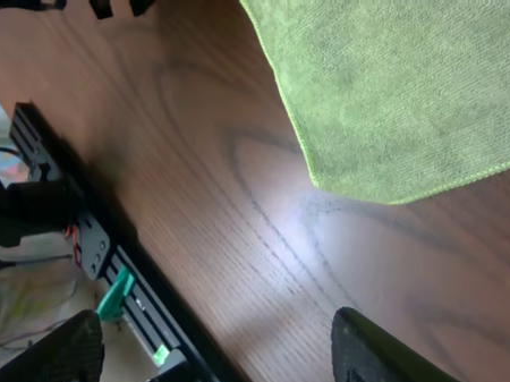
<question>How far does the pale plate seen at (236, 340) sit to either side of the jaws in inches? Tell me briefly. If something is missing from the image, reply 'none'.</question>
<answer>none</answer>
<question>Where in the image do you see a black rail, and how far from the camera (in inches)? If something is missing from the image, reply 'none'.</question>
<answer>(98, 249), 16.1 in</answer>
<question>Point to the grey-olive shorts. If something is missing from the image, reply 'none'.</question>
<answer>none</answer>
